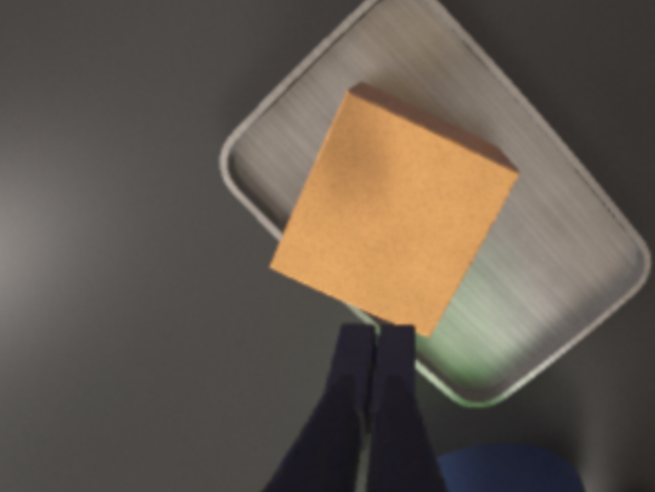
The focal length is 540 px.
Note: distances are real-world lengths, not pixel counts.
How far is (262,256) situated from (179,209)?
1.59 inches

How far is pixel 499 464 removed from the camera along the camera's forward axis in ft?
0.757

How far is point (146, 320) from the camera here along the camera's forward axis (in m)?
0.248

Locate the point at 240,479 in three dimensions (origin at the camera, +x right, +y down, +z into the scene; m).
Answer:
(-0.050, 0.127, 0.276)

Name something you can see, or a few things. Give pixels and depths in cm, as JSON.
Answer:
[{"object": "tray", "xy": [533, 244], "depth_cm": 20.4}, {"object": "box", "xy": [394, 209], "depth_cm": 16.1}]

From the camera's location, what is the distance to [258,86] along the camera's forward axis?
0.202 metres

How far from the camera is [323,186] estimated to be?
16.2cm

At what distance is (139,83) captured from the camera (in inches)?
8.23

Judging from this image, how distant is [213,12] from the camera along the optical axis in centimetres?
19.4

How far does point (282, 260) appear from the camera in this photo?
173 mm

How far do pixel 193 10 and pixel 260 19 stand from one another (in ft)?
0.094

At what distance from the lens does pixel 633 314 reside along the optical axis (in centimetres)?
21.2

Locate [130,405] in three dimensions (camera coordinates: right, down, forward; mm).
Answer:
(-105, 86, 270)
